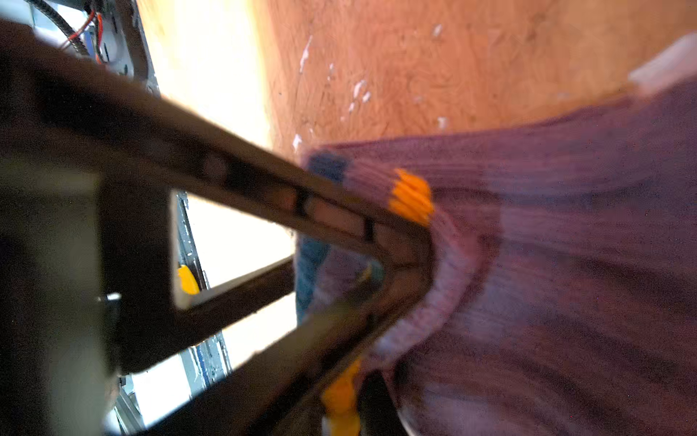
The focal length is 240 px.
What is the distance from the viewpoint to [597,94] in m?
0.051

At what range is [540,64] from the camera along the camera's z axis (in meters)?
0.056

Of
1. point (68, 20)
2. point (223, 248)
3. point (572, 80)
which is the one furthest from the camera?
point (68, 20)

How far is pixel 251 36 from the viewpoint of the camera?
11.1 cm

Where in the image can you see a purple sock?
(565, 245)

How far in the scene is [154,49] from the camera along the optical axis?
173 millimetres

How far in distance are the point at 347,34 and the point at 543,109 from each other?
6.2 centimetres

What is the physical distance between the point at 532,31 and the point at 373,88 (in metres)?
0.041

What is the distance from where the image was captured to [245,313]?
7.7 centimetres

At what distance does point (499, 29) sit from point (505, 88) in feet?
0.042

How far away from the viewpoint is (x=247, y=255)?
5.72 inches

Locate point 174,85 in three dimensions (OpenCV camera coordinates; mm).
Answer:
(-112, -79, 165)

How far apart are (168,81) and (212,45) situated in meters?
0.064

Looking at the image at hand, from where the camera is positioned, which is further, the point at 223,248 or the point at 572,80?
the point at 223,248

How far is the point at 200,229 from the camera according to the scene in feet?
0.582

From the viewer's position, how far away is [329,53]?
0.088m

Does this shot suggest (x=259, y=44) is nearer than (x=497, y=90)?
No

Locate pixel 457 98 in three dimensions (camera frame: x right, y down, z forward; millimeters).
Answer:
(32, -29, 67)
